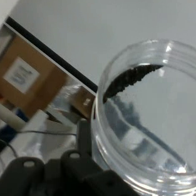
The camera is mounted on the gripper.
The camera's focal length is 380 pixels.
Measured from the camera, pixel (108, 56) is 117 cm away.
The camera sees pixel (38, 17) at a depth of 119 cm.
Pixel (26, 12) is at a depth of 119 cm.
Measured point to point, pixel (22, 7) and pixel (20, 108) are 41 cm apart.
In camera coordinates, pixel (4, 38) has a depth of 129 cm.
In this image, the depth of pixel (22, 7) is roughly 119 cm.
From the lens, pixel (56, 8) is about 117 cm away.
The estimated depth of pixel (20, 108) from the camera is 144 cm.
